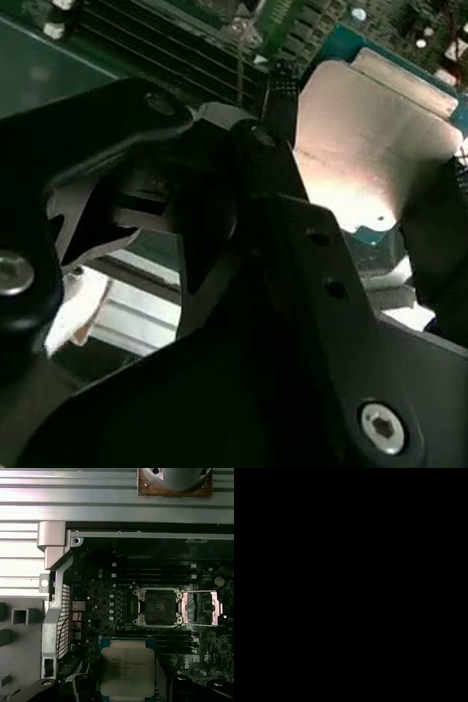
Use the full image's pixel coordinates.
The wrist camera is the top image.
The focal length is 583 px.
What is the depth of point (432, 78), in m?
0.140
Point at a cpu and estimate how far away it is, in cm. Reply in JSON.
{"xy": [383, 122], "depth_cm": 14.9}
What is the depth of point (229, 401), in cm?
6.6
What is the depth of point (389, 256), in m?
0.285
